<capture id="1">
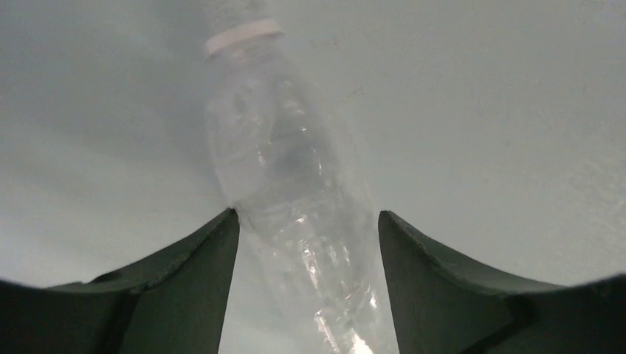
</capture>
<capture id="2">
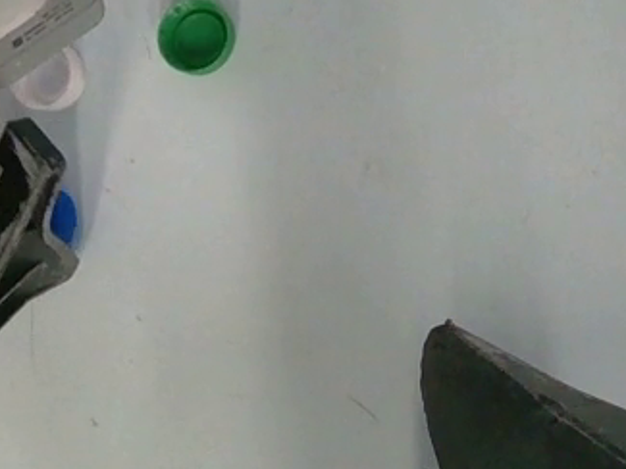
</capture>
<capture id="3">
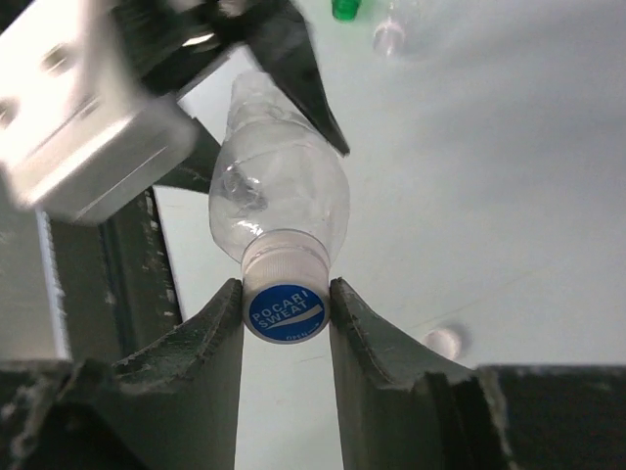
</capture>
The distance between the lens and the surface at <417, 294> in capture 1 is 9 cm.
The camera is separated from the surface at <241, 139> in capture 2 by 34 cm.
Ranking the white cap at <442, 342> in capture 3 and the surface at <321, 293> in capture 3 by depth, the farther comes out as the white cap at <442, 342> in capture 3.
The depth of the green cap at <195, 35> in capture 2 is 34 cm.
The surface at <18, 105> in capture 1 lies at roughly 21 cm from the camera.
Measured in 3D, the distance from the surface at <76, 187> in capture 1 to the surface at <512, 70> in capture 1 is 28 cm.
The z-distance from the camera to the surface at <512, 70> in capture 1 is 15 cm.
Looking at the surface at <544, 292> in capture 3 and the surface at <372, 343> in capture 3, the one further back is the surface at <544, 292> in capture 3.
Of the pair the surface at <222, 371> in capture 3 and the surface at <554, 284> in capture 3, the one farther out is the surface at <554, 284> in capture 3.
